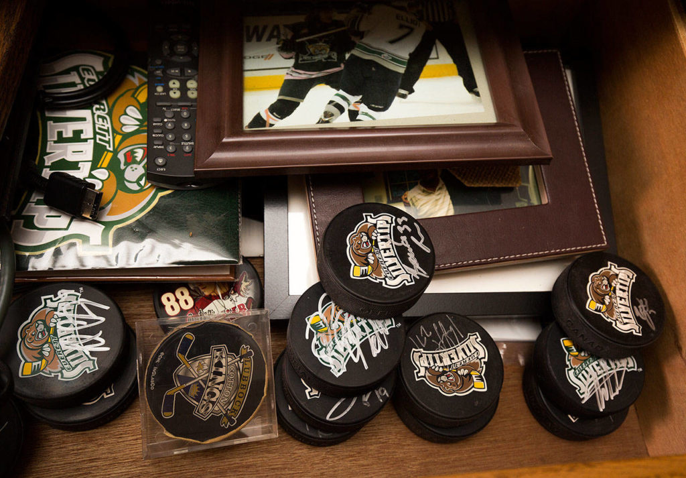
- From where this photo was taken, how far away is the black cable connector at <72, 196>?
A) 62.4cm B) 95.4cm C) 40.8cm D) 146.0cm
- C
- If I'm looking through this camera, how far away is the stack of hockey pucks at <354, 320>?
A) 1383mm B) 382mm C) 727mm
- B
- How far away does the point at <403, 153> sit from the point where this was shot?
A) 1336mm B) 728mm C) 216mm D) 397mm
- D
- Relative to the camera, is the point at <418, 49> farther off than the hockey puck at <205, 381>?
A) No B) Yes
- B
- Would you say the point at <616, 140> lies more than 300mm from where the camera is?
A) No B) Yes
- B
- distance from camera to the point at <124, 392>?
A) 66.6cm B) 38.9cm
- B
